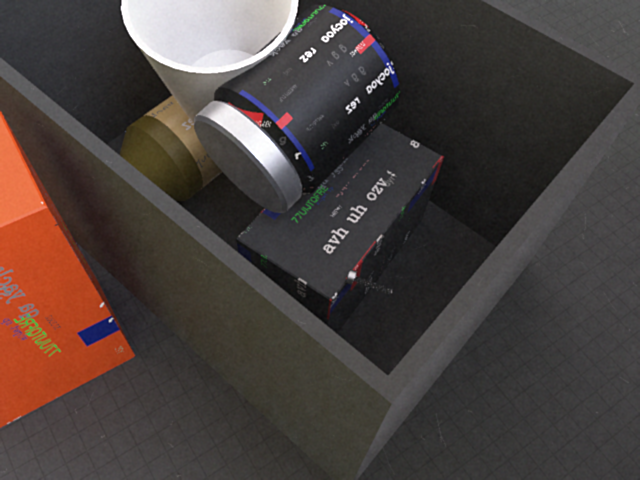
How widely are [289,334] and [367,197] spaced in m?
0.15

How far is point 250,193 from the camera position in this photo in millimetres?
345

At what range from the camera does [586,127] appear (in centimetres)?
31.4

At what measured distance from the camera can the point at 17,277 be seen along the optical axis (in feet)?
0.85

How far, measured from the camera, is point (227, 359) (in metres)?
0.33

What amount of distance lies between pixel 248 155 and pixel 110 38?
0.18m

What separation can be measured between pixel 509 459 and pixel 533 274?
0.13 m

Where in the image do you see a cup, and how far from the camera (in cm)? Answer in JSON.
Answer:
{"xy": [205, 41], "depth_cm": 39.2}

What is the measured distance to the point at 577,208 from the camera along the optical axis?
453mm

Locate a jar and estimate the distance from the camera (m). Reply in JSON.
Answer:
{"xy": [300, 108], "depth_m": 0.297}

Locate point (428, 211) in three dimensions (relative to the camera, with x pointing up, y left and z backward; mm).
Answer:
(21, -79, -442)

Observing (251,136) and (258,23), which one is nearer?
(251,136)

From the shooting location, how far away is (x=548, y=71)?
1.009 feet

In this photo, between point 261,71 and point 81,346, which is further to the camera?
point 81,346

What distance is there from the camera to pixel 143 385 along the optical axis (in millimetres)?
369

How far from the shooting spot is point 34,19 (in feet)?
1.15

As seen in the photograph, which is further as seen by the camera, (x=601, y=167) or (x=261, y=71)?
(x=601, y=167)

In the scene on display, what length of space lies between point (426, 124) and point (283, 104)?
0.13 m

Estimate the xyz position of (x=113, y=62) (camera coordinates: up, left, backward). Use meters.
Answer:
(0.121, 0.141, -0.417)
